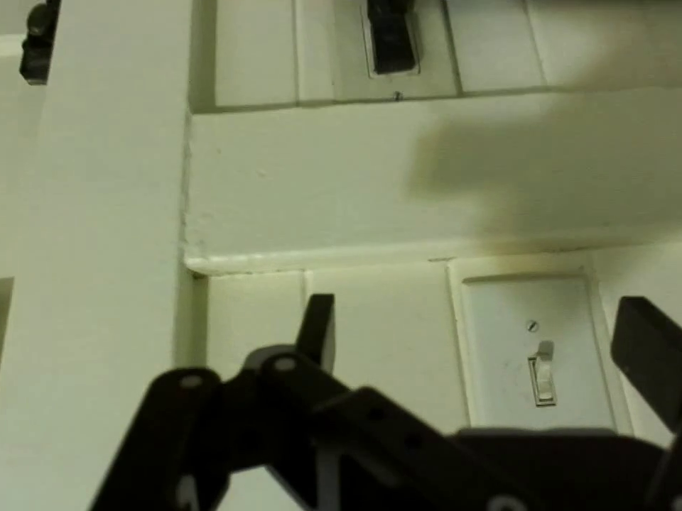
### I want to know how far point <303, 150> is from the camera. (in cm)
It's about 31.0 cm away.

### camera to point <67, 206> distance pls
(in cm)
That's 30.2 cm.

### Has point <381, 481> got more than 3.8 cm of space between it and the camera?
Yes

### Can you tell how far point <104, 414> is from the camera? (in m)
0.259 m from the camera.

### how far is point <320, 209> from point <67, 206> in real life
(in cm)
Approximately 14.1 cm.

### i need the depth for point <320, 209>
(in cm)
Estimated at 29.5 cm.

